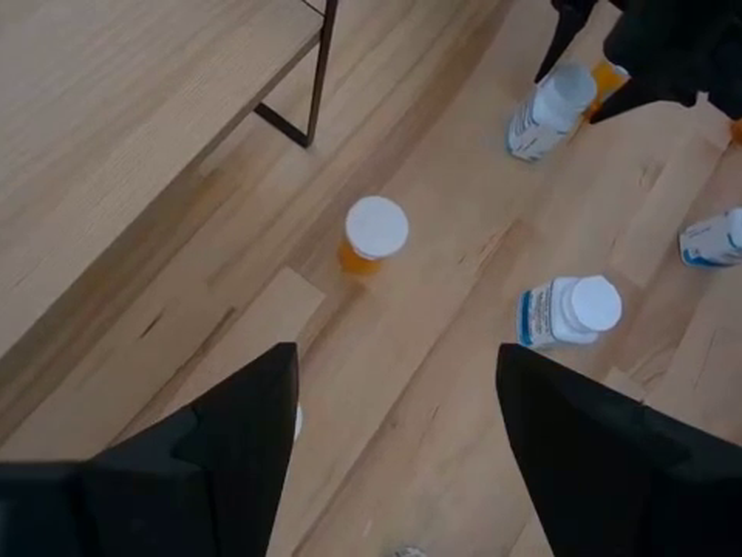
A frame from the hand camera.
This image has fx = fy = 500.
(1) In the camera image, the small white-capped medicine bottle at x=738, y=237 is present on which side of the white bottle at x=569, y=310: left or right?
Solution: right
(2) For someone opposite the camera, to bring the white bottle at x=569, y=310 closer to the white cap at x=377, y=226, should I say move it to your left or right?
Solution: right
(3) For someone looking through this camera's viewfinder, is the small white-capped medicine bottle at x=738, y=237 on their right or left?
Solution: right
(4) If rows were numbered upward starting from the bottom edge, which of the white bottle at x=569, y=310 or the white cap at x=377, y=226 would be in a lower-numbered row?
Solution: the white bottle
